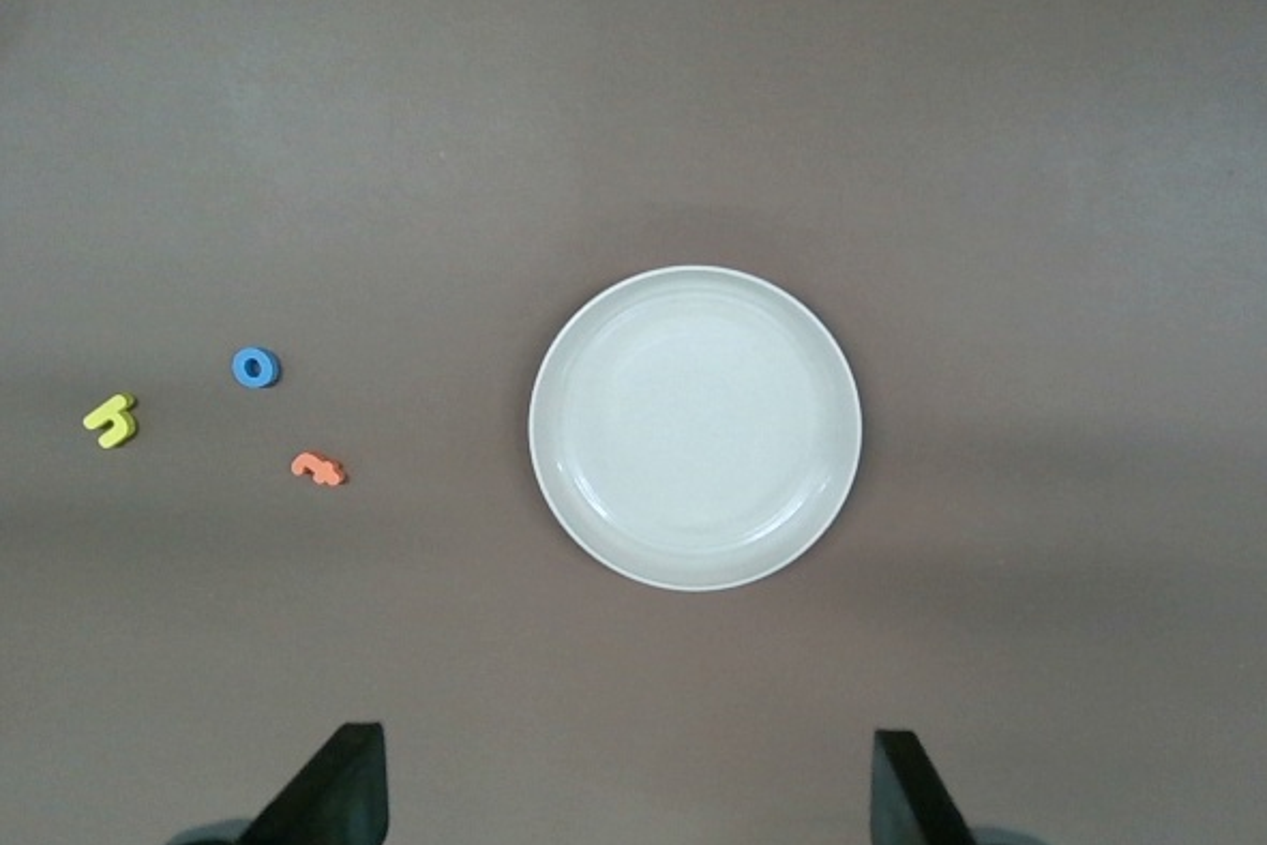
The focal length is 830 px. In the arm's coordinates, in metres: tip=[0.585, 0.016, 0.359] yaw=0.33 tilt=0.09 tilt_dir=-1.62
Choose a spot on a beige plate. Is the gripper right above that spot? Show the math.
Beige plate: at (695, 427)
Going straight down, the gripper lands at: (686, 427)
Error right in the picture ≈ 0.005 m
Error up in the picture ≈ -0.001 m
Picture right, in the arm's axes = (cos(yaw), sin(yaw)) = (cos(0.33), sin(0.33)) = (0.946, 0.324)
Picture up, in the arm's axes = (-sin(yaw), cos(yaw)) = (-0.324, 0.946)
Move = error right × picture right + error up × picture up = 0.005 × (0.946, 0.324) + (-0.001) × (-0.324, 0.946) = (0.005, 0.001) m
New position = tip + move = (0.585, 0.016) + (0.005, 0.001) = (0.590, 0.017) m
Distance to move = √(0.005² + 0.001²) = 0.005 m
Lined up (within 0.02 m)? 0.005 < 0.02, so yes
